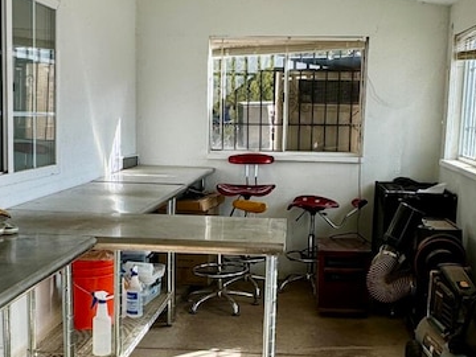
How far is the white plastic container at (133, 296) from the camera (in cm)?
368.2
